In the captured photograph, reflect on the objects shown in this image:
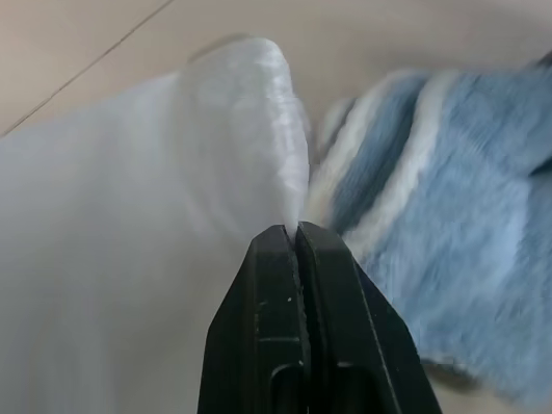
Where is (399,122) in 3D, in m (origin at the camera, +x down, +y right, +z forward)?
(-0.028, 0.041, 0.139)

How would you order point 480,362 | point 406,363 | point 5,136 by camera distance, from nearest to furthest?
point 406,363 → point 480,362 → point 5,136

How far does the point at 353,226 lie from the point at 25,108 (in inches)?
6.33

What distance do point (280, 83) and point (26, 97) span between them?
0.449 ft

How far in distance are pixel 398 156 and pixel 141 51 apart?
15.6 centimetres

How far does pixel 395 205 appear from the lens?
122mm

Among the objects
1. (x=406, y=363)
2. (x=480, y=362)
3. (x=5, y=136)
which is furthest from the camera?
(x=5, y=136)

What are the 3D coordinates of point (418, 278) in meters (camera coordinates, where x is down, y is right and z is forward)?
(0.021, 0.041, 0.120)

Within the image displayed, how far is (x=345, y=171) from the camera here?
132mm

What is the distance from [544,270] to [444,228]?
0.107ft

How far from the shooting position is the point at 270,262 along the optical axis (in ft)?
0.239

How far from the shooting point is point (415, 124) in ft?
0.434

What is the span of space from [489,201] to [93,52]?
0.657ft

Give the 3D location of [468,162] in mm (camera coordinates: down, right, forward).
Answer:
(-14, 60, 131)

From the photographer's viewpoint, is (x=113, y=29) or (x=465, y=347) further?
(x=113, y=29)

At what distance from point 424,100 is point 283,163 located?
57 mm

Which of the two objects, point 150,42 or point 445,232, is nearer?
point 445,232

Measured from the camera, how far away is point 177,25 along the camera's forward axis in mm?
238

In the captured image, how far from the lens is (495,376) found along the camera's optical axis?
0.391 ft

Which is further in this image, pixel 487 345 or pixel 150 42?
pixel 150 42

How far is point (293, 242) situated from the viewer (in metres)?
0.086

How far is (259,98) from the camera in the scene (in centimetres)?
12.2

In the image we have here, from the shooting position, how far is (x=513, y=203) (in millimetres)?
132
